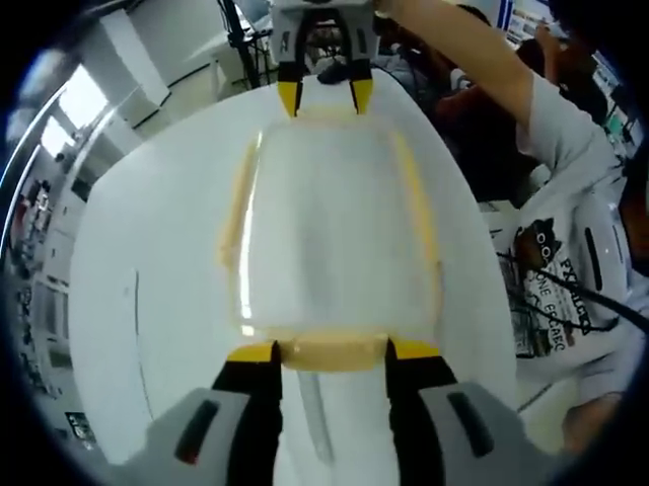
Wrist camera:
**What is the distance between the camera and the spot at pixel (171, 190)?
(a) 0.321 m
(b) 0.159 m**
a

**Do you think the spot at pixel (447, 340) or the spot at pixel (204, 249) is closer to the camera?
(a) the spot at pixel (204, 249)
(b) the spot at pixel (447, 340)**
b

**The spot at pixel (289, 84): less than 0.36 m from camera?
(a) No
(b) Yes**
b

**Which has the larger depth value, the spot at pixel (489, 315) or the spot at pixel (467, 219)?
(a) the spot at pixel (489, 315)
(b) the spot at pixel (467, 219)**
b

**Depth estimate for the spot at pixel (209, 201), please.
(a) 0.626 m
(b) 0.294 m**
b

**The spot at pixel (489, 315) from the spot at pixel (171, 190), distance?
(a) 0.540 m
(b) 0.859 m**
a

